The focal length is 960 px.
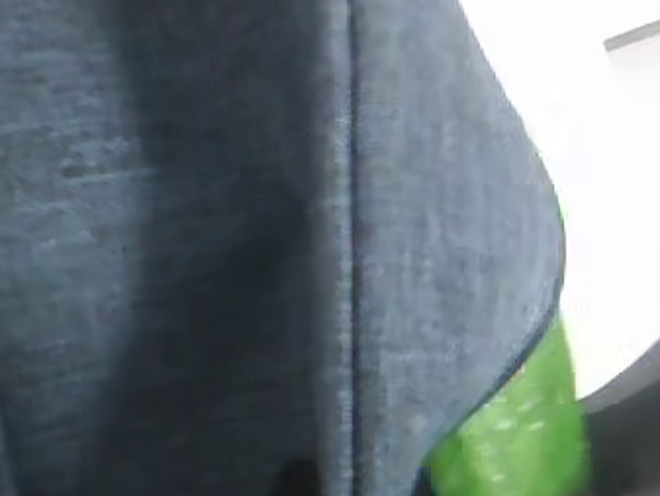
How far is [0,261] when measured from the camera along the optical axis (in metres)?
0.121

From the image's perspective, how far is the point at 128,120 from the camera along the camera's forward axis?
0.413ft

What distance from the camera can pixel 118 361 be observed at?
0.125 metres

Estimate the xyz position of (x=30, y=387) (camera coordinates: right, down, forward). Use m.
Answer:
(-0.038, 0.018, 0.123)

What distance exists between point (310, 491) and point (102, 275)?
40mm

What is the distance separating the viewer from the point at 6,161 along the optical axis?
0.399ft

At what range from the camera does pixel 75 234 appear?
12.4 centimetres

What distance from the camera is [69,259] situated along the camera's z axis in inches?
4.86

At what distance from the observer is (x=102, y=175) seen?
125 millimetres

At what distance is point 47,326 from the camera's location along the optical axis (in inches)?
4.83

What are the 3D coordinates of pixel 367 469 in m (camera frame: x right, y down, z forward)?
(0.003, 0.020, 0.087)

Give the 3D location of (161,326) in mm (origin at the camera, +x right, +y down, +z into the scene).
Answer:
(-22, 10, 126)

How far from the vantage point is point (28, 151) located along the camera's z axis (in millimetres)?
123

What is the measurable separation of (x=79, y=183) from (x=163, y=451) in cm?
3.7
